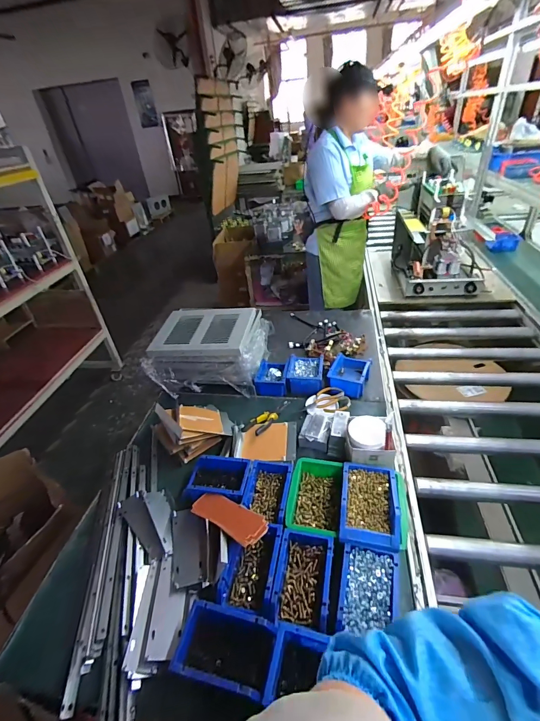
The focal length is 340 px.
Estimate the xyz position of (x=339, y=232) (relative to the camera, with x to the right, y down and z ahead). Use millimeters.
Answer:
(333, -615, 1627)

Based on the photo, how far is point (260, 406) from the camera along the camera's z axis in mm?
1056

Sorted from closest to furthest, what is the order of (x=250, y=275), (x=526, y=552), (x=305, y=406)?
1. (x=526, y=552)
2. (x=305, y=406)
3. (x=250, y=275)

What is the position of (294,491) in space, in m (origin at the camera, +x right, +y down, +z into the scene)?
(0.056, 0.294, 0.761)

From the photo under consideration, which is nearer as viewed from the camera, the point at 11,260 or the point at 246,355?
the point at 246,355

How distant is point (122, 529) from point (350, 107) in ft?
5.601

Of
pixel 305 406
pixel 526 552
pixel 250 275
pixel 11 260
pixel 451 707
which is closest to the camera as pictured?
pixel 451 707

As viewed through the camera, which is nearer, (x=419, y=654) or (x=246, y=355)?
(x=419, y=654)

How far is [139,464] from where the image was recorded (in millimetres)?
921

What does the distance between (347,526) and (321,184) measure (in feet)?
4.568

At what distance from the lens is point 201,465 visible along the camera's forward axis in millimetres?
866

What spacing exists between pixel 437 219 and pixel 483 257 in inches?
20.80

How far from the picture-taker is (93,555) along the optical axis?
74.6 cm

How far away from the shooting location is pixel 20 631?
649mm

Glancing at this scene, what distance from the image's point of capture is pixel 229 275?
274.8cm

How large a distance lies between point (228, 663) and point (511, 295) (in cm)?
168.2

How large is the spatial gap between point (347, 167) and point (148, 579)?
162.7 centimetres

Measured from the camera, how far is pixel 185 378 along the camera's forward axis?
1.113 meters

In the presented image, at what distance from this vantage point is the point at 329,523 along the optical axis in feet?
2.403

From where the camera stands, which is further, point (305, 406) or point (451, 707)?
point (305, 406)

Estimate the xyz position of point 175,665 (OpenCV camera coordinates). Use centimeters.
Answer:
(-15.1, 49.0, 54.3)

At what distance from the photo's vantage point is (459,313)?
4.927 feet

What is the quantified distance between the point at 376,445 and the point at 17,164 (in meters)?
1.938
